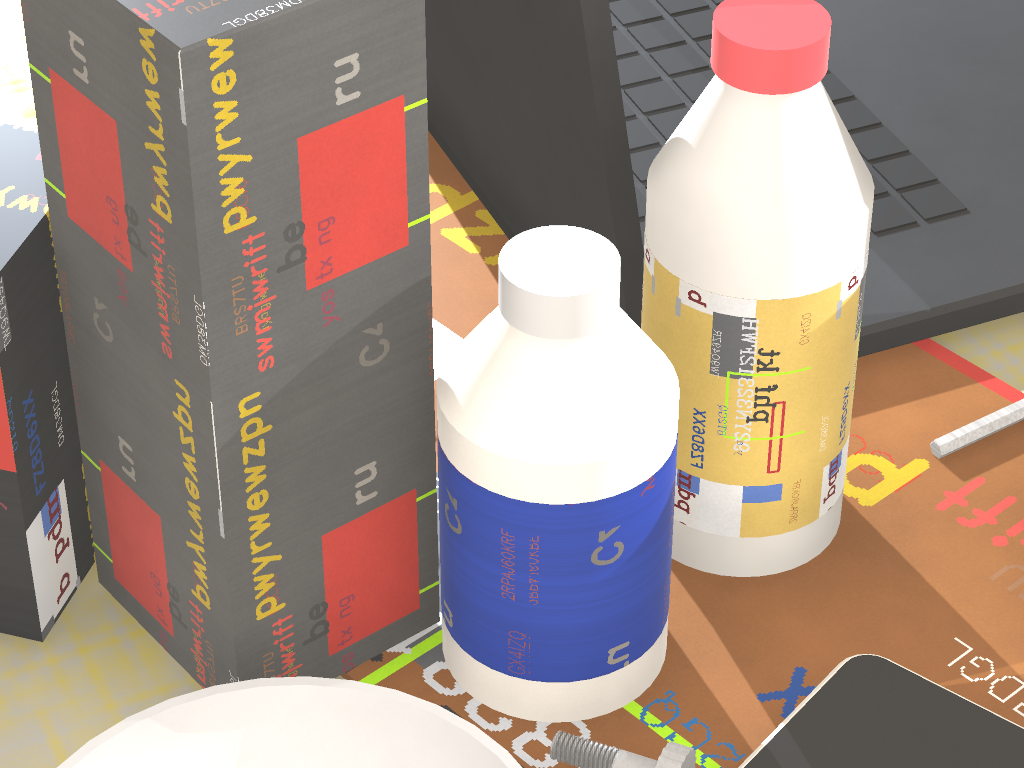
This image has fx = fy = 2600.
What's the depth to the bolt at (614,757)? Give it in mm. The bolt at (614,757) sits about 665 millimetres away.
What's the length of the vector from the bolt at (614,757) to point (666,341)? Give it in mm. About 114 millimetres, straight-line.
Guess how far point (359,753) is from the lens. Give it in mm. Estimated at 663 millimetres.
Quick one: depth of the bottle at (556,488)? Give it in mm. The bottle at (556,488) sits about 642 millimetres away.
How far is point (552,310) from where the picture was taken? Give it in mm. Close to 628 millimetres.
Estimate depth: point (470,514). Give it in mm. It's 660 millimetres away.
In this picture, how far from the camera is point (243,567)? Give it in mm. 659 millimetres from the camera.
